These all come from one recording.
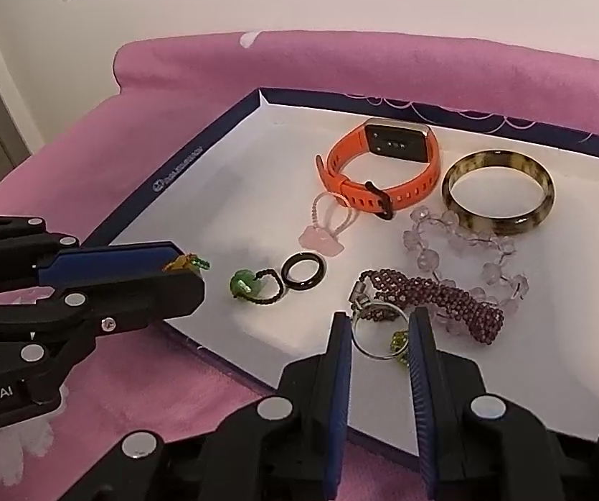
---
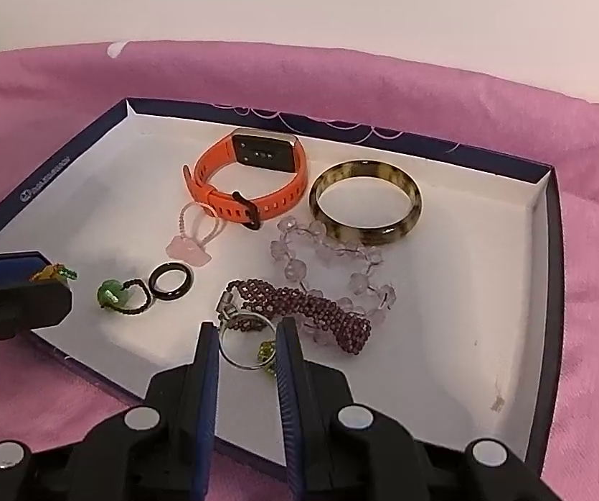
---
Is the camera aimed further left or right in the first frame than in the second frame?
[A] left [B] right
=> [A] left
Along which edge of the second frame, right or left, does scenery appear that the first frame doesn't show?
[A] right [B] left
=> [A] right
